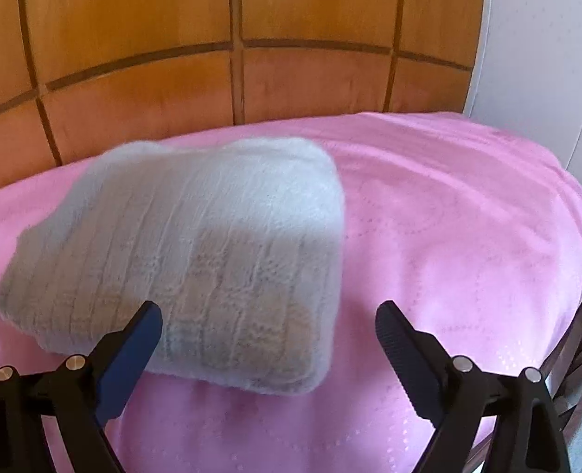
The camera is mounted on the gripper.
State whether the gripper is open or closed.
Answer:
The gripper is open.
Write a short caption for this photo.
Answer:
Grey cloth on a pink surface
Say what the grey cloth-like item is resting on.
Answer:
A pink surface
I need to know which of the spot at (193, 261) and the point at (446, 48) is farther from the camera.
Answer:
the point at (446, 48)
Check which of the point at (418, 40) and the point at (192, 212) is farther from the camera.
Answer:
the point at (418, 40)
